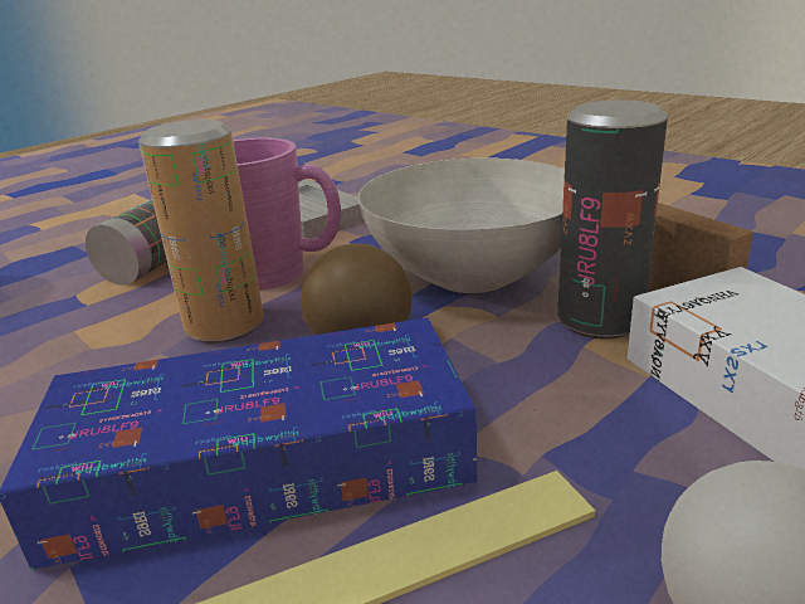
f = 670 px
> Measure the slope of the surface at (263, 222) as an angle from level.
approximately 86 degrees
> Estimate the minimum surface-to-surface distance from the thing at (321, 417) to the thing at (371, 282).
approximately 1.9 centimeters
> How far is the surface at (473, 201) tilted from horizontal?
approximately 54 degrees
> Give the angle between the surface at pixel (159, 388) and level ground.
approximately 0 degrees
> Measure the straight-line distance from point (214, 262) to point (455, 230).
approximately 14.8 centimeters
